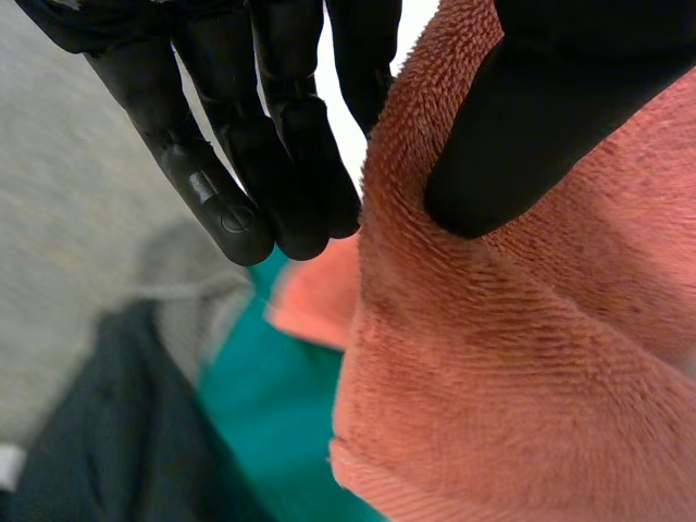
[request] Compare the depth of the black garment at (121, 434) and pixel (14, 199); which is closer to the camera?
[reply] black garment at (121, 434)
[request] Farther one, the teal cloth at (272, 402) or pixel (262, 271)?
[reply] pixel (262, 271)
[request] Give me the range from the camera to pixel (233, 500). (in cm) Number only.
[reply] 24.8
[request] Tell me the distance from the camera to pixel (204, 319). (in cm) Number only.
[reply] 34.0
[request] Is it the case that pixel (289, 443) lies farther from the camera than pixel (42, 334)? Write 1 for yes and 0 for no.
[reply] 0
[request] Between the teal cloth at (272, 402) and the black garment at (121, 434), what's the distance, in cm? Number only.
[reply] 9.5
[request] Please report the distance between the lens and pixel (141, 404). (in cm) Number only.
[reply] 28.3
